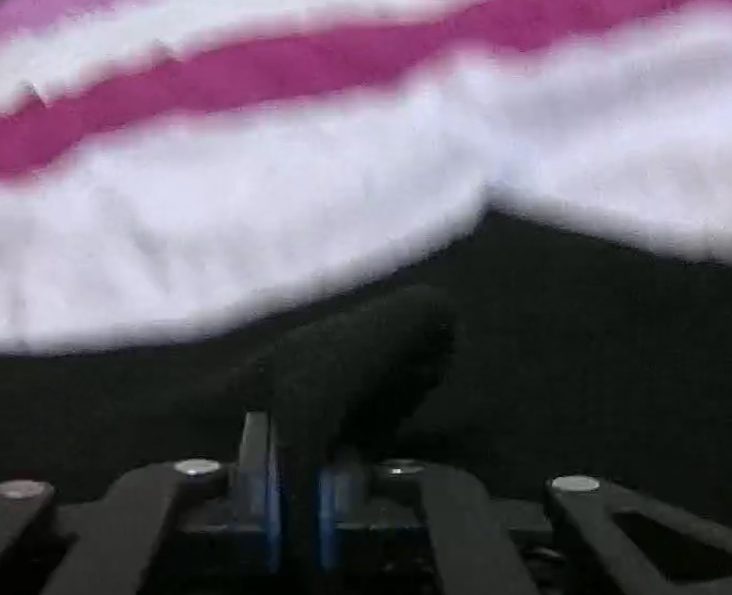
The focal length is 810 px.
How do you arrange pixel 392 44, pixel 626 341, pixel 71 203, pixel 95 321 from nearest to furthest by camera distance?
pixel 626 341
pixel 95 321
pixel 71 203
pixel 392 44

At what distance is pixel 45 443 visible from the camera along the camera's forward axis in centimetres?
25.3

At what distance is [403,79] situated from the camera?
0.406m

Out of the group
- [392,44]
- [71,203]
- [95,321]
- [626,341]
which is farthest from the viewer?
[392,44]

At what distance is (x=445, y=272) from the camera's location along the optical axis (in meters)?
0.266

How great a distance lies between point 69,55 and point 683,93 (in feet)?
1.945

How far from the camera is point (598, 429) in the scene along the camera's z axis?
7.92 inches

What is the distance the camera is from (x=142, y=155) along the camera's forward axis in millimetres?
400

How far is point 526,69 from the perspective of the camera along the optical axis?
345mm

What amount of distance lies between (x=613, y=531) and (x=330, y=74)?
0.401 metres

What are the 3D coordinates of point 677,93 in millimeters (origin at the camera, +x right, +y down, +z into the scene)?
(130, -82, 310)

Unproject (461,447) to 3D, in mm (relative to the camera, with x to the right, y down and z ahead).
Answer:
(25, 39, 208)

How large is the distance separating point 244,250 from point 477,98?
0.401ft

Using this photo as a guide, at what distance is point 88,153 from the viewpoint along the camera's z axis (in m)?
0.428

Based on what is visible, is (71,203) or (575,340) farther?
(71,203)

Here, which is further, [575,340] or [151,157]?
[151,157]

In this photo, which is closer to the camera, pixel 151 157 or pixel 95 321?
pixel 95 321

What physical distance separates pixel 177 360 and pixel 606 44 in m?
0.226

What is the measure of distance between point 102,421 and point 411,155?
0.533ft

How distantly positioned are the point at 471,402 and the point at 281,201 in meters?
0.146

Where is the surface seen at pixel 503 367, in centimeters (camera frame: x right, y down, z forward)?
(3.9, 2.0, 22.6)

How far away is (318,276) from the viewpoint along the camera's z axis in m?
0.294

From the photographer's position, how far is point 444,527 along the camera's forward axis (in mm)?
85
